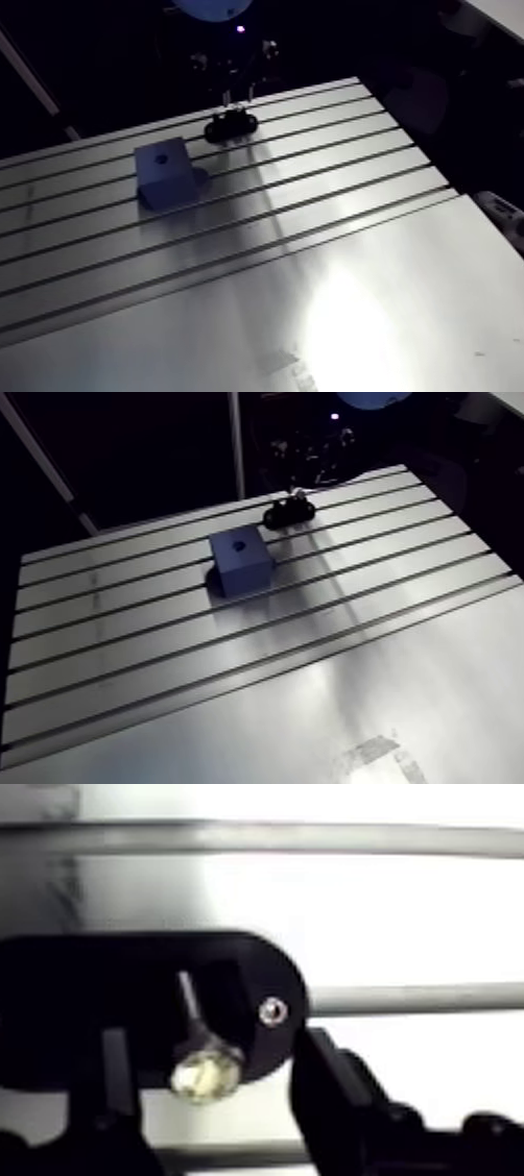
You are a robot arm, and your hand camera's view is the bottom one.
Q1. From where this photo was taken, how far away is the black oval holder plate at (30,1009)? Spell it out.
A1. Twenty-two centimetres

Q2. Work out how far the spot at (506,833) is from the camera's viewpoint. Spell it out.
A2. Twenty-five centimetres

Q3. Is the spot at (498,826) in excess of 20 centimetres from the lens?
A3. Yes

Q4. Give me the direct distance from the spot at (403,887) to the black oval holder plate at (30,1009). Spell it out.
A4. Twelve centimetres

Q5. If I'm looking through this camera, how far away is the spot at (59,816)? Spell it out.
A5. Twenty-two centimetres

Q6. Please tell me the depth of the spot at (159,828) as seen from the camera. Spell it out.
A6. Twenty-three centimetres

